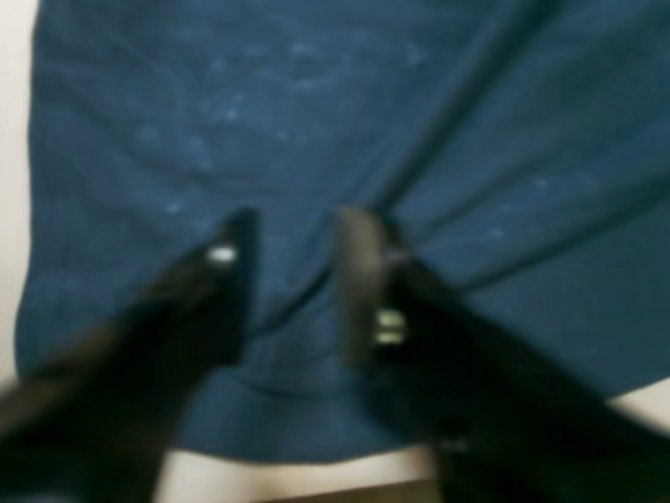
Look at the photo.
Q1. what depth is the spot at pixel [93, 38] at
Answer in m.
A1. 0.162

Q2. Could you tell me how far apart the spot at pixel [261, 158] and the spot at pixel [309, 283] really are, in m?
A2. 0.055

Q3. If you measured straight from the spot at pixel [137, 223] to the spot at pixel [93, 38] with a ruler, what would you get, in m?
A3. 0.089

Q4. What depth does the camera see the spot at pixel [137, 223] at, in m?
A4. 0.152

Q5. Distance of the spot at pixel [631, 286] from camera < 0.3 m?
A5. yes

